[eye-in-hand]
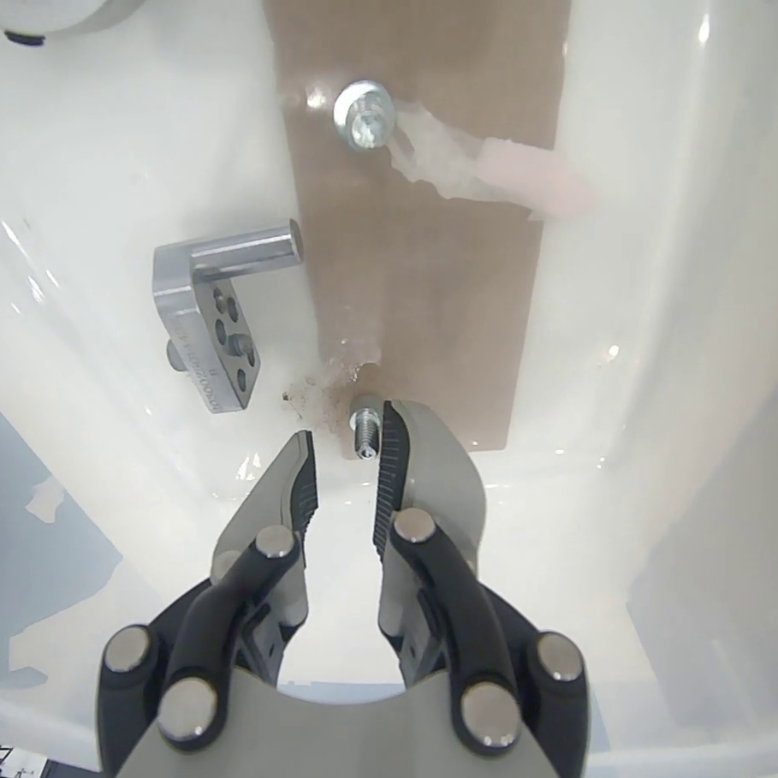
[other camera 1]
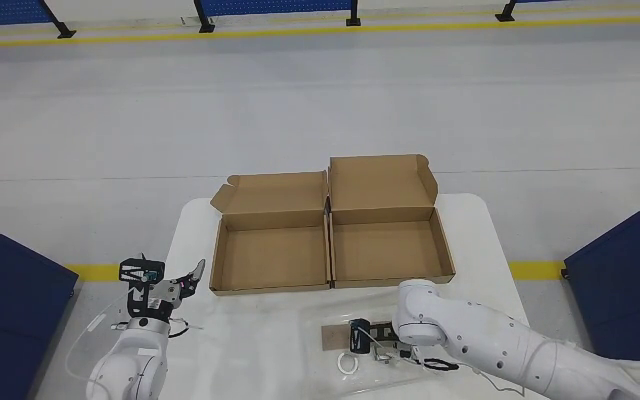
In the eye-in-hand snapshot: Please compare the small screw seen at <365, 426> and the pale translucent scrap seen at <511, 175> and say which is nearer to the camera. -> pale translucent scrap
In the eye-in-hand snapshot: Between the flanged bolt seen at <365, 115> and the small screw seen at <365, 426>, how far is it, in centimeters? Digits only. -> 8
